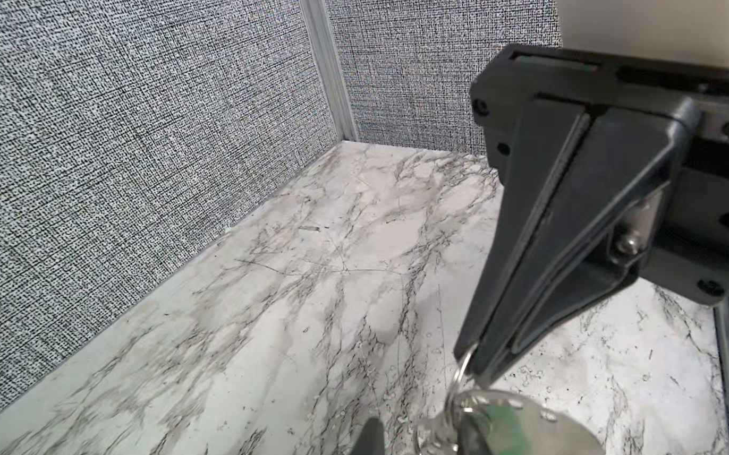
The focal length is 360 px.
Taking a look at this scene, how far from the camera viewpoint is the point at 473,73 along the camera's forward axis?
679 mm

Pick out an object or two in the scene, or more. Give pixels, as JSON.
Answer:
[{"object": "green-tagged key", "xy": [511, 434]}, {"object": "keyring", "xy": [570, 451]}]

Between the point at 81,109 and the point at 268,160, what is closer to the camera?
the point at 81,109

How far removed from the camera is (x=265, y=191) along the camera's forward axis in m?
0.77

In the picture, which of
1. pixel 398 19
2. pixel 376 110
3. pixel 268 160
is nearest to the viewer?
pixel 398 19

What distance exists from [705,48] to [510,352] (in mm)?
97

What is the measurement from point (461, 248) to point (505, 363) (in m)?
0.41

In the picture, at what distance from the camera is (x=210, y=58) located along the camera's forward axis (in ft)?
2.17

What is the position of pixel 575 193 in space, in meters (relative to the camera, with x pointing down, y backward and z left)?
(-0.009, -0.092, -0.059)

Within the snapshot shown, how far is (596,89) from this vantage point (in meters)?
0.10

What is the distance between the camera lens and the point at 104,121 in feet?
1.85

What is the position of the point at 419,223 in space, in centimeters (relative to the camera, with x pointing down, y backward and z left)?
(-0.5, -56.2, -9.2)

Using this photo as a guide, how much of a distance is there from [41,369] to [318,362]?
391mm

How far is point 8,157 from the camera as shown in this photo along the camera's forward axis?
49.7 cm

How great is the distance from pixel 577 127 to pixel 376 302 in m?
0.38

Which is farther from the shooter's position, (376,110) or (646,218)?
(376,110)

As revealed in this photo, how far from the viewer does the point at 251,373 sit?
0.43m

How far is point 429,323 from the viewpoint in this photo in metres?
0.41
